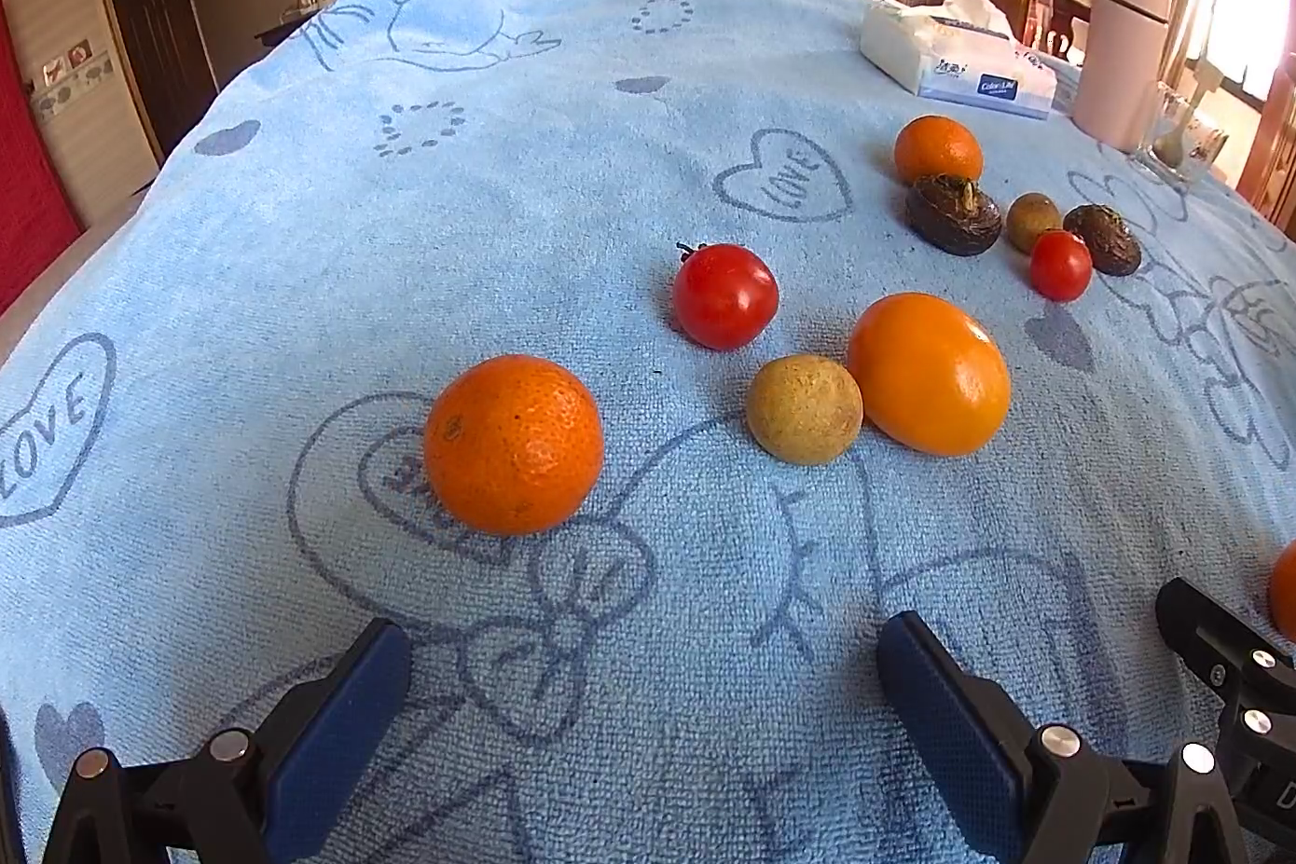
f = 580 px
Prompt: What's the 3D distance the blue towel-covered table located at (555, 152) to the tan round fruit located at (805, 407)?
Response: About 7.1 inches

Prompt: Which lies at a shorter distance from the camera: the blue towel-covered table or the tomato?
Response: The tomato

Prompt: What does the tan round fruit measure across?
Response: About 1.0 inches

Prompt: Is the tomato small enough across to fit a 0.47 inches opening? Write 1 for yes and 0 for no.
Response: 0

